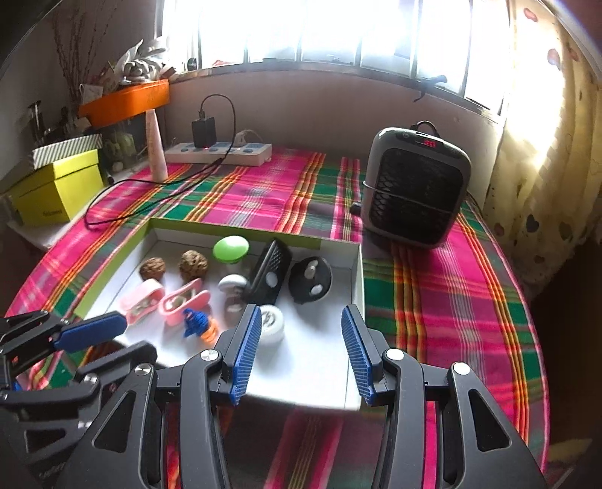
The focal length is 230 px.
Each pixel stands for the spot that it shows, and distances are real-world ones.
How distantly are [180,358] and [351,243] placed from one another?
0.586 ft

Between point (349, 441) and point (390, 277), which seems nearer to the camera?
point (349, 441)

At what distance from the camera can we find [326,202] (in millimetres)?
326

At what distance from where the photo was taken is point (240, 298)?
183 millimetres

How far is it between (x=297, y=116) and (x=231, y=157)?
0.206m

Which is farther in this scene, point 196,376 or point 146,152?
point 146,152

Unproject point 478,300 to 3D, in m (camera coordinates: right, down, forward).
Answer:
(0.207, 0.056, 0.204)

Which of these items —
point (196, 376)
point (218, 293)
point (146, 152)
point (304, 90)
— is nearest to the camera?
point (196, 376)

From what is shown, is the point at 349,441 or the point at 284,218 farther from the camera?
the point at 284,218

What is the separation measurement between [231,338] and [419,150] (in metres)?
0.226

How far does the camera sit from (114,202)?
321mm

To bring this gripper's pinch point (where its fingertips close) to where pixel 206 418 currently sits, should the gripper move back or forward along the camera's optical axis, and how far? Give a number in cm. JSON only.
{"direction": "back", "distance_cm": 8.2}

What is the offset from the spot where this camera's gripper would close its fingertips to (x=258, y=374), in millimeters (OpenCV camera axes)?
(-31, 53, 22)

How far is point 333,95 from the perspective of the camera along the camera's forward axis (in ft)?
1.451

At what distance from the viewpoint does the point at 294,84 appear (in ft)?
1.445

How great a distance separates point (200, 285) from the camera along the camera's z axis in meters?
0.196

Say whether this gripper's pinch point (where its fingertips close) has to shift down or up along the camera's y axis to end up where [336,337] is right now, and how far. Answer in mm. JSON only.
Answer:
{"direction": "down", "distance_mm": 32}

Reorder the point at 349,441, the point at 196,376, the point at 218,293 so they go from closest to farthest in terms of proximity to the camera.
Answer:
the point at 196,376 → the point at 349,441 → the point at 218,293

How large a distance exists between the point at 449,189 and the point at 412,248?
90 mm

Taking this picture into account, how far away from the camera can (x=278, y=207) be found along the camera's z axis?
0.312 meters

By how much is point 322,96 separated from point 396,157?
1.193 ft

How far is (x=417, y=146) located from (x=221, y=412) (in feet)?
0.931

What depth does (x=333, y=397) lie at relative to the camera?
13.9cm

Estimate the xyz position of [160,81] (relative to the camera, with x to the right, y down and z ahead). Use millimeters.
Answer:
(-355, -435, 386)

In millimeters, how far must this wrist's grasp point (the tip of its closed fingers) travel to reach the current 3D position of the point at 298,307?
67

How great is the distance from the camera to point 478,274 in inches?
9.27

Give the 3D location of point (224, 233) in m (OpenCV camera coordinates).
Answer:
(-0.076, -0.019, 0.226)
